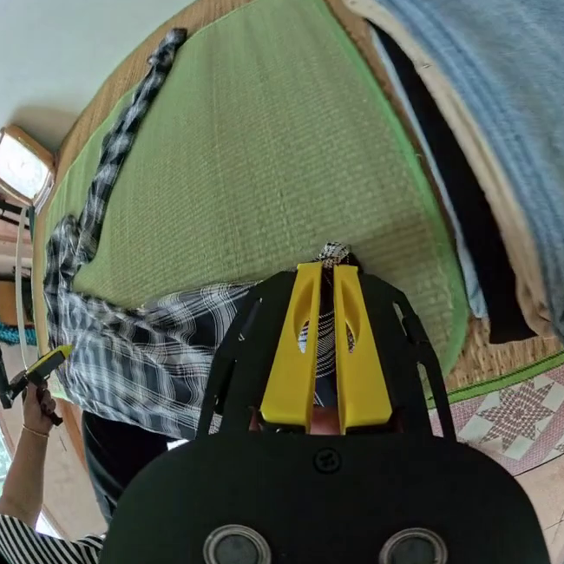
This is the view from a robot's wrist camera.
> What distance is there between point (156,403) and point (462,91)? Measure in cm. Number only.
40.3
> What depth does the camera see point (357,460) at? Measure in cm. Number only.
4.4
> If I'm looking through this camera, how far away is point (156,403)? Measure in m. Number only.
0.274
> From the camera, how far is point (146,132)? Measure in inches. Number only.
12.6
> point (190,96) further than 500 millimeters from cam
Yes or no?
No
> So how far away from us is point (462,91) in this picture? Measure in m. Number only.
0.071
